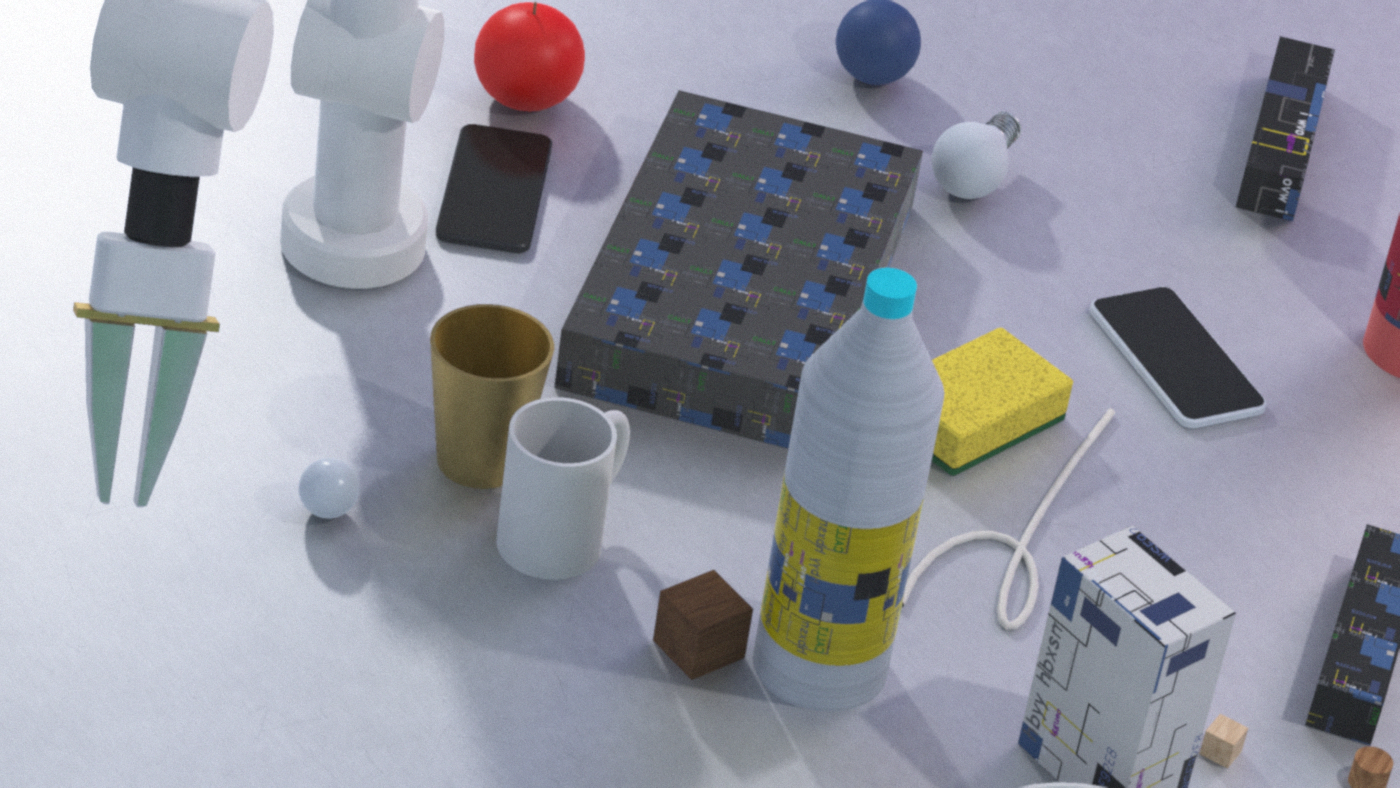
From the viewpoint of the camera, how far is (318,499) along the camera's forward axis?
2.539 meters

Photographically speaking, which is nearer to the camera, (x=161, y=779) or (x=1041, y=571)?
(x=161, y=779)

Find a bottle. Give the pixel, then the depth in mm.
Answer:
(850, 505), 2369 mm

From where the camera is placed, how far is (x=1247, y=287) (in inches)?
113.75

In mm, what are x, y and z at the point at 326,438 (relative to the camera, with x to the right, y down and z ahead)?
(-252, 30, 2627)

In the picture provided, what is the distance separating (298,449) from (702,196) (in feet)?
1.239

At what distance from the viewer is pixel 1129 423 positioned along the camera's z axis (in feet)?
9.005

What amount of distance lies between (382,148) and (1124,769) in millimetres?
704

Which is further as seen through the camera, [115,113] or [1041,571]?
[115,113]

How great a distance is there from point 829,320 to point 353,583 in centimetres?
40.7

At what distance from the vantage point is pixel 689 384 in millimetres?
2665

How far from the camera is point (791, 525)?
2.405 meters

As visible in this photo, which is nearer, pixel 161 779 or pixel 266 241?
pixel 161 779

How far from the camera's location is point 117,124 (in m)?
2.879

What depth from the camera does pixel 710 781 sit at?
2414 mm

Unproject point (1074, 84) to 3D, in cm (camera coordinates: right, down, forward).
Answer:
(29.6, -24.5, 307.5)

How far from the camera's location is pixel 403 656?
246.9 centimetres

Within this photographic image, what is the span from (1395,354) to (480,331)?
68.5 cm

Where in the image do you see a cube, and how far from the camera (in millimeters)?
(1223, 741), 2470 millimeters
